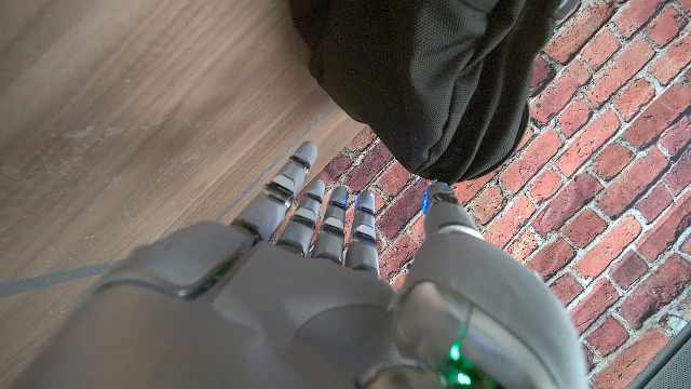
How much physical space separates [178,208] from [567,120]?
2.713ft

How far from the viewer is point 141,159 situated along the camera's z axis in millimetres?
180

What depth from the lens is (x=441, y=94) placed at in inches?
6.25

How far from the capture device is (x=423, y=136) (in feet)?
0.59

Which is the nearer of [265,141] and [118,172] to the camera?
[118,172]

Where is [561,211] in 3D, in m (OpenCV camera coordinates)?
(0.535, 0.020, 0.605)

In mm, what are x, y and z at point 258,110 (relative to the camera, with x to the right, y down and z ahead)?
(-93, -86, 243)

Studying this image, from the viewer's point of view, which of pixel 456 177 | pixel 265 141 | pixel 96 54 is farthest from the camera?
pixel 265 141

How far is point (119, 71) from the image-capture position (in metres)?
0.13

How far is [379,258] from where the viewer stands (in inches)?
24.95

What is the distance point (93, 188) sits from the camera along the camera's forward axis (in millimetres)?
168

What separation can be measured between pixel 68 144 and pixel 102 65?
5.0 centimetres

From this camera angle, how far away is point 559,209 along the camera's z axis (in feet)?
1.99

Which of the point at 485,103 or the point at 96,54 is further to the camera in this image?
the point at 485,103

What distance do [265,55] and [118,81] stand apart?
10.0 centimetres

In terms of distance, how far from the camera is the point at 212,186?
0.933ft

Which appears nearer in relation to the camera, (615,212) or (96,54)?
(96,54)

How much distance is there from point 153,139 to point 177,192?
82 millimetres

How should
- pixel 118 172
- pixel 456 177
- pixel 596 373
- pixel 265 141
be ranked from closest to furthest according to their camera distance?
1. pixel 118 172
2. pixel 456 177
3. pixel 265 141
4. pixel 596 373

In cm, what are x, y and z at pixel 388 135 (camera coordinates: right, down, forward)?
(3.2, -5.3, 20.3)

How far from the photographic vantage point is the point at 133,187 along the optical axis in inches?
7.66

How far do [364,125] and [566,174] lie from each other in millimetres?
521

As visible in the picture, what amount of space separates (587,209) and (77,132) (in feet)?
2.89
